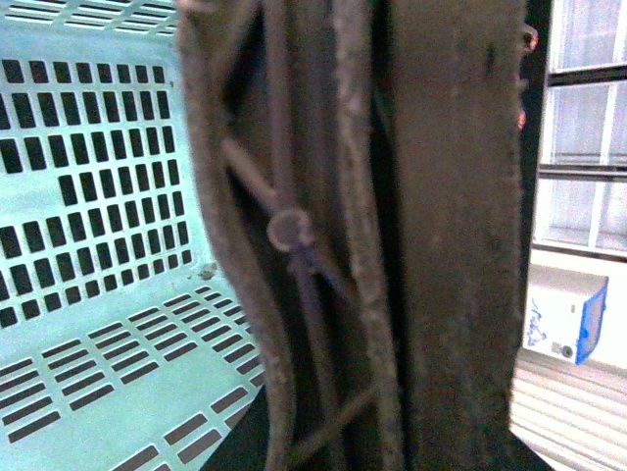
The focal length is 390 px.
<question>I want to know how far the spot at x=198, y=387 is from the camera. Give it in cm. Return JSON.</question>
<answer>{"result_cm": 23.7}</answer>
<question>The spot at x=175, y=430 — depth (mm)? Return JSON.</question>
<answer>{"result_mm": 207}</answer>
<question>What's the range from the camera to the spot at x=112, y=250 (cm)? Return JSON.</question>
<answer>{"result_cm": 29.7}</answer>
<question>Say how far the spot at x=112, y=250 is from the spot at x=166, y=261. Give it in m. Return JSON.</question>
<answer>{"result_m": 0.044}</answer>
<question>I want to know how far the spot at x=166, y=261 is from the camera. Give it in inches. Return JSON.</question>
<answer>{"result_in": 12.9}</answer>
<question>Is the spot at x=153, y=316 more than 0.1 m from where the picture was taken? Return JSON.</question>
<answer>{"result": true}</answer>
